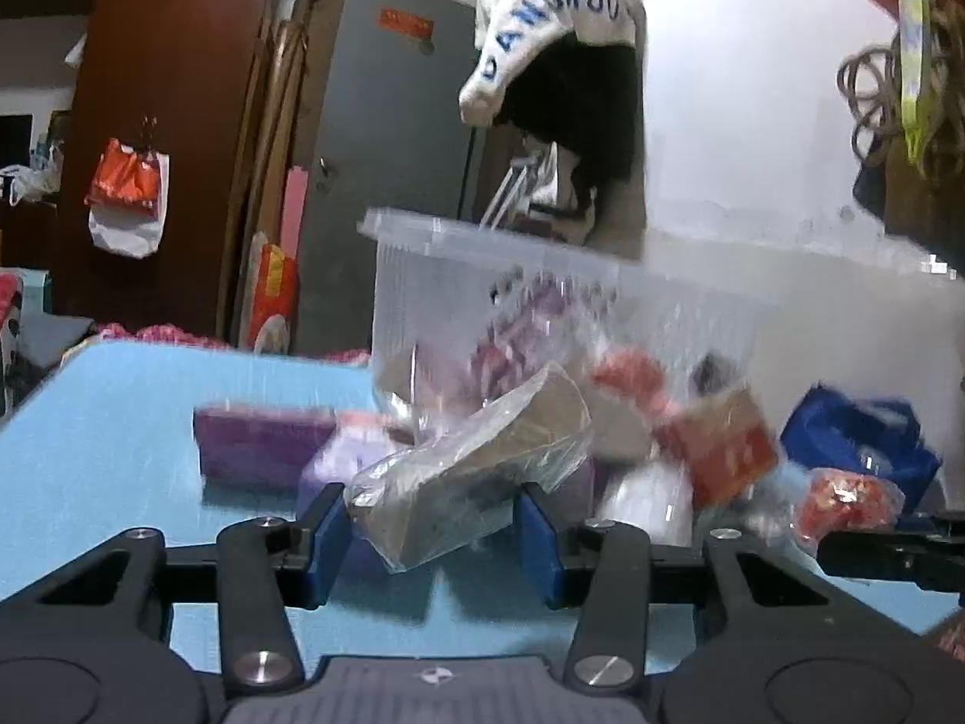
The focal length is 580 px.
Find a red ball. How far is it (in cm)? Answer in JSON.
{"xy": [846, 498], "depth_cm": 19.0}
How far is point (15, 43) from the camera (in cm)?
204.7
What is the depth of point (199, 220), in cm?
219.9
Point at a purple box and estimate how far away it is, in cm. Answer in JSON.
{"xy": [262, 444], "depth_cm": 24.8}
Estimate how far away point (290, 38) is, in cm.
240.9
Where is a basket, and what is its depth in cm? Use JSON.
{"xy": [432, 235], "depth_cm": 28.6}
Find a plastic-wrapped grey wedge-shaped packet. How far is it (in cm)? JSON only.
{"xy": [471, 475], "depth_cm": 14.2}
